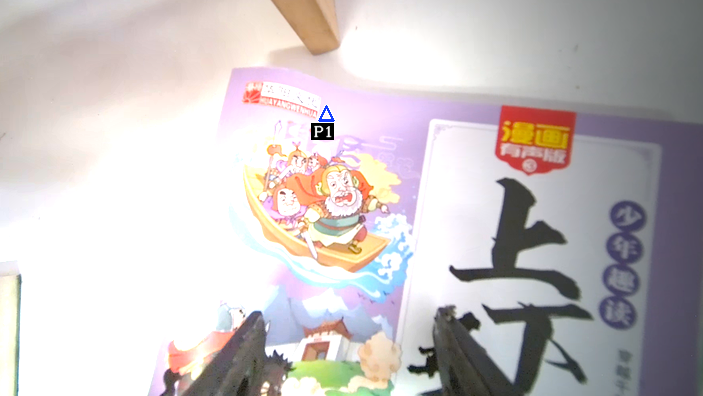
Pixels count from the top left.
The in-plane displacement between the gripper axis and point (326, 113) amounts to 0.009 m to the left and 0.058 m up.
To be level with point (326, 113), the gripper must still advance 0.049 m.
